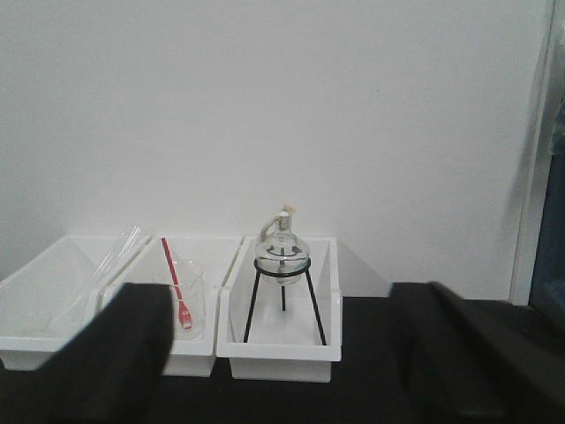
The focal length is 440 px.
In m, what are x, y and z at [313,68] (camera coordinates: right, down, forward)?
(0.048, -0.187, 0.635)

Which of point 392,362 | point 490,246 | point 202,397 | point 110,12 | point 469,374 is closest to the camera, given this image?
point 469,374

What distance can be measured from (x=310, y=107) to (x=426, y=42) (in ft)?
0.60

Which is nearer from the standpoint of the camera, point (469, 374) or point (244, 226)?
point (469, 374)

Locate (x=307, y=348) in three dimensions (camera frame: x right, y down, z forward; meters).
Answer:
(0.032, 0.182, 0.521)

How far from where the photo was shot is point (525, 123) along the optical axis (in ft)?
2.07

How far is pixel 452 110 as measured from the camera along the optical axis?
2.087 ft

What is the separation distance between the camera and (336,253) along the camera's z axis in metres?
0.66

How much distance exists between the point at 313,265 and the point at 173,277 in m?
0.22

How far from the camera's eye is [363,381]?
1.819 feet

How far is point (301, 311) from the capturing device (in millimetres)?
697

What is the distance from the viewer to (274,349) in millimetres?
525

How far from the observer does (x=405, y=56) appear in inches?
24.38

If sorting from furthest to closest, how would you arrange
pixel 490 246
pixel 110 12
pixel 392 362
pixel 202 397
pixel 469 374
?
pixel 490 246
pixel 110 12
pixel 392 362
pixel 202 397
pixel 469 374

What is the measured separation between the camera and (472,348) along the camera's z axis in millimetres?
86

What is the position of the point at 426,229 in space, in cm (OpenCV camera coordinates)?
(23.3, 5.3, 69.6)

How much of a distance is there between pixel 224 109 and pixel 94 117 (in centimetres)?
20.9

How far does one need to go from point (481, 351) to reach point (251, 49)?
60.9 centimetres

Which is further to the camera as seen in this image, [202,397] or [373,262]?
[373,262]

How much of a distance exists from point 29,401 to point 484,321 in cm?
8.6

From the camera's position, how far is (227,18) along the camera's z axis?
625mm

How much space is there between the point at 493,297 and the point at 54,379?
766 millimetres
